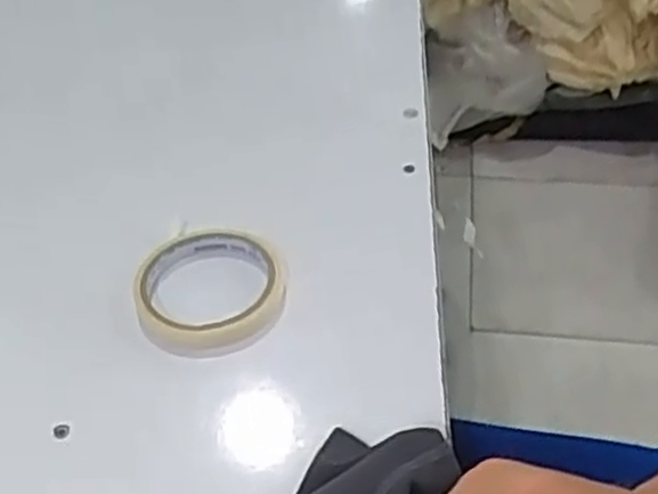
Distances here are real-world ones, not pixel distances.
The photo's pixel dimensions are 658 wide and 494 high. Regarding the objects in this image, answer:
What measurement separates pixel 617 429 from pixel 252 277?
1.01 metres

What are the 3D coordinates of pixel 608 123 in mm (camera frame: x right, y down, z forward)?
(574, -253, 1739)

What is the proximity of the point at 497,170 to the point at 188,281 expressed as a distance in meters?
1.27

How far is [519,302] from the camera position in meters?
1.62

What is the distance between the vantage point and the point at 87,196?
1.56 metres

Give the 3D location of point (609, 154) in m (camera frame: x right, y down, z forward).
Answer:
(0.576, -0.190, 1.738)

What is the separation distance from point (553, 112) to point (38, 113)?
3.317ft

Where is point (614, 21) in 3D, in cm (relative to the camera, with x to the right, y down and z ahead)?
(55.3, -43.8, 163.9)

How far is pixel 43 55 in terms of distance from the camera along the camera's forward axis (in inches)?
49.34

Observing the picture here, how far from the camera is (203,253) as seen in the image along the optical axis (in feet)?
1.82

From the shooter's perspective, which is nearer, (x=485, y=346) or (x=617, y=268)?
(x=485, y=346)

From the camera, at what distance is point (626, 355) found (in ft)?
4.71

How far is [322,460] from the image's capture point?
0.43m

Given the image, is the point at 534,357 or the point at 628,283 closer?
the point at 534,357

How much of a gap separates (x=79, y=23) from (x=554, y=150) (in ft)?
3.29

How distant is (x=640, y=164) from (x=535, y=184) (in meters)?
0.22

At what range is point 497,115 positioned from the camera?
1756 millimetres

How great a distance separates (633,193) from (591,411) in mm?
511

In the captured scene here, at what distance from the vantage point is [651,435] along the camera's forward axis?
1375 mm

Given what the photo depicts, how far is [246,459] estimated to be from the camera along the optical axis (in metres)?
1.90
